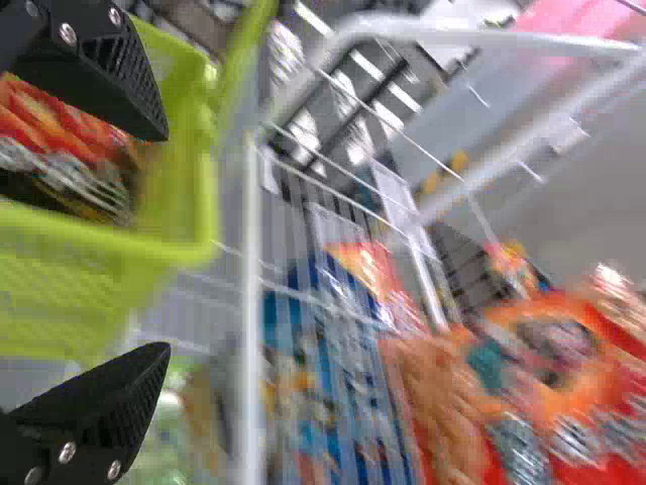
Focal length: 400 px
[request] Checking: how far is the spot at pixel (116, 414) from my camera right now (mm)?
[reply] 122 mm or so.
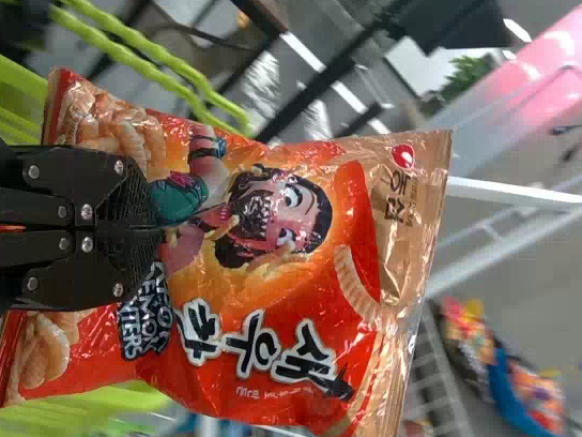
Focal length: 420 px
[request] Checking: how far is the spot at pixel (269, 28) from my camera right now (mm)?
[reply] 1161 mm or so.
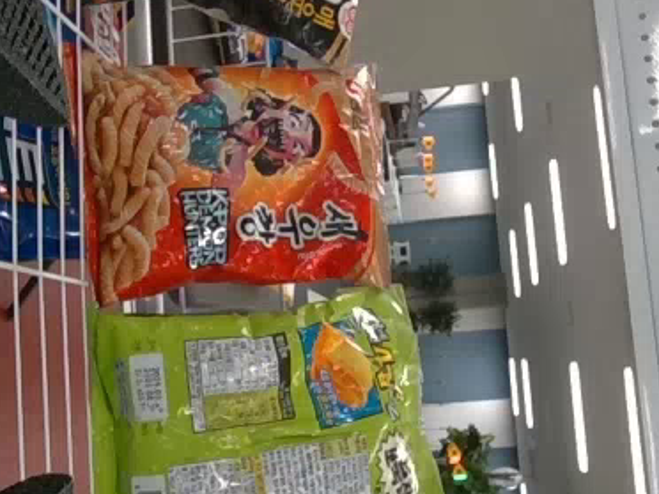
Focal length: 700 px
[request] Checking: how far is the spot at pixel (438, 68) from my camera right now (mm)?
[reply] 2142 mm or so.
